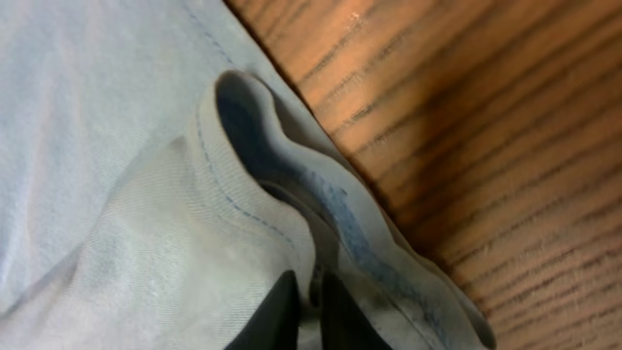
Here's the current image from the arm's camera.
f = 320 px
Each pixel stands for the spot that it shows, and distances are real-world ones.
- straight-line distance the spot at pixel x=557, y=297 to the spot at pixel x=198, y=90: 117 mm
- straight-line distance the spot at pixel x=392, y=117 to the spot at pixel x=70, y=192: 129 mm
- straight-line distance the spot at pixel x=497, y=264 to the spot at pixel x=463, y=53: 56 mm
- camera depth of the spot at pixel x=497, y=264: 85 mm
- distant one of the spot at pixel x=463, y=53, the spot at pixel x=70, y=192: the spot at pixel x=70, y=192
- farther from lens, the spot at pixel x=557, y=297 or the spot at pixel x=190, y=212: the spot at pixel x=190, y=212
